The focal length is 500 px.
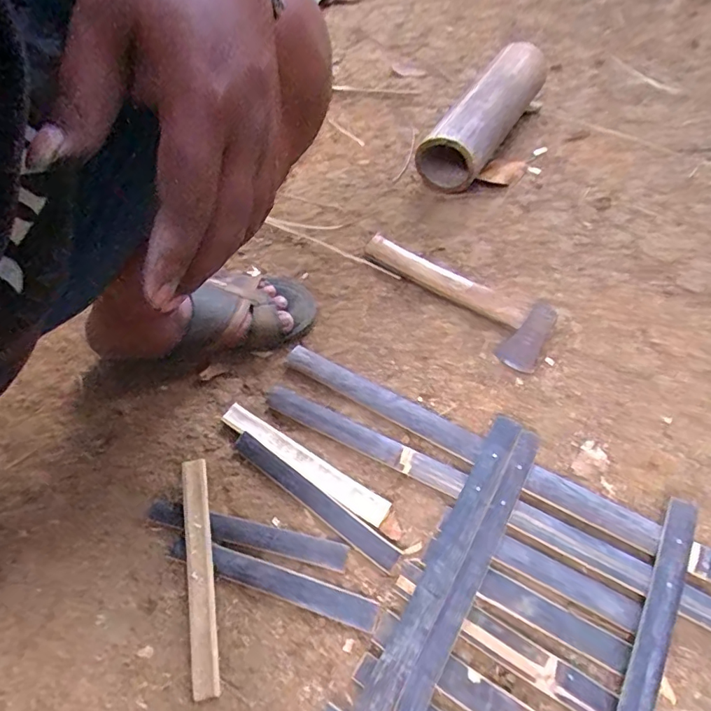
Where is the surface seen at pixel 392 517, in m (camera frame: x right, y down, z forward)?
(0.038, 0.165, 0.505)

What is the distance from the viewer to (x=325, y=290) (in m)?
0.69

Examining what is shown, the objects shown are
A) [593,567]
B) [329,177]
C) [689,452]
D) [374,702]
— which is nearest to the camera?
[374,702]

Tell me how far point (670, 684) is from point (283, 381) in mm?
471

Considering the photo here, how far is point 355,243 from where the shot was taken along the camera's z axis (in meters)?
0.73

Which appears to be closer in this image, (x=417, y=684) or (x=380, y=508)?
(x=417, y=684)

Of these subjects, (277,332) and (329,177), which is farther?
(329,177)

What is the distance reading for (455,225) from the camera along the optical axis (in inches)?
29.22

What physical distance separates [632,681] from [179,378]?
1.826 feet

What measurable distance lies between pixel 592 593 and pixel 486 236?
479 mm

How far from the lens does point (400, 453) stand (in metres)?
0.54

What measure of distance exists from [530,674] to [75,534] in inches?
18.23

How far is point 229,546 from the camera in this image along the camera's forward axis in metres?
0.50

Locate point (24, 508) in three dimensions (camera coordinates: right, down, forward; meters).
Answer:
(-0.362, 0.167, 0.541)

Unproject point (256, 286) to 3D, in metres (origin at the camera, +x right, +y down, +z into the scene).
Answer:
(-0.131, -0.091, 0.657)

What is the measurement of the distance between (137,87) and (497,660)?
0.49 metres

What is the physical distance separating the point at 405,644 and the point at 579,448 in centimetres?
27.5

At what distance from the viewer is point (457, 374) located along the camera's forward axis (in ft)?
1.98

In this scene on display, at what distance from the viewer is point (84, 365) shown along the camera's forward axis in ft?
2.10

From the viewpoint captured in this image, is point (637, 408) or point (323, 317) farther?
point (323, 317)

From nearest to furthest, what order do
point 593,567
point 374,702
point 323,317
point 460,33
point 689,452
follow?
point 374,702, point 593,567, point 689,452, point 323,317, point 460,33

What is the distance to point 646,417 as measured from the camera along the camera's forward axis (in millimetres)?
560

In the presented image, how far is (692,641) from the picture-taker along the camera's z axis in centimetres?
43.5
